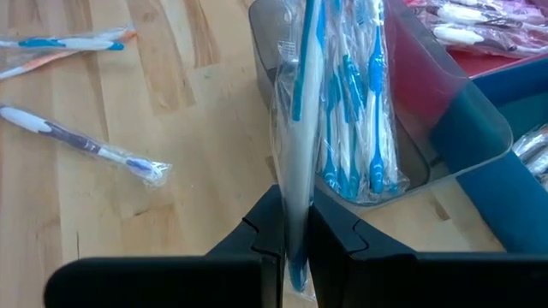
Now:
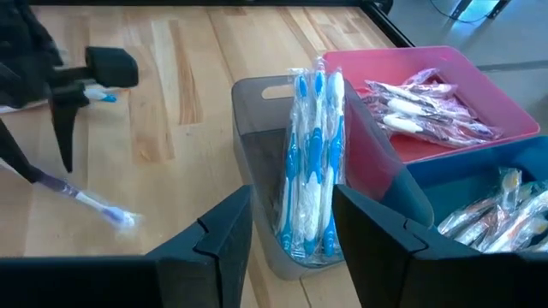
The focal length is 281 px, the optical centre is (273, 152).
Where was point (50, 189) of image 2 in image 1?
[72, 146]
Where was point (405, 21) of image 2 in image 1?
out of view
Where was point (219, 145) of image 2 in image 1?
[242, 85]
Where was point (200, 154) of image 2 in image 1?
[223, 96]
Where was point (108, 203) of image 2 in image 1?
[132, 155]
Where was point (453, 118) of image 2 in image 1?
[522, 21]
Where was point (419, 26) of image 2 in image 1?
out of view
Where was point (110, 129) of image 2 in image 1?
[124, 80]
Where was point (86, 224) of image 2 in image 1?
[115, 180]
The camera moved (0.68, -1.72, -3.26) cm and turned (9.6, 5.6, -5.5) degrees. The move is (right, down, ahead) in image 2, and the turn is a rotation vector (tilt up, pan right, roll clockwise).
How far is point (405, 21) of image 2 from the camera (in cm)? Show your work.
Same point in image 1: out of view, so can't triangulate
Estimated depth: about 255.0 cm
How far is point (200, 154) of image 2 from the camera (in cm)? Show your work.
Same point in image 1: (223, 96)
Lens distortion: small
With the camera's turn undone = (223, 96) rotated by (-9.6, -5.6, 5.5) degrees = (199, 137)
Parallax in y = 137 - 154 = -17 px
Pixels from centre = 137 - 152 = -15 px
Depth = (focal length * move down - pixels from centre * move ahead) / parallax = (281 * (-1.72) - (-15) * (-3.26)) / (-17) = (-483.32 - 48.9) / (-17) = -532.22 / (-17) = 31.3 cm
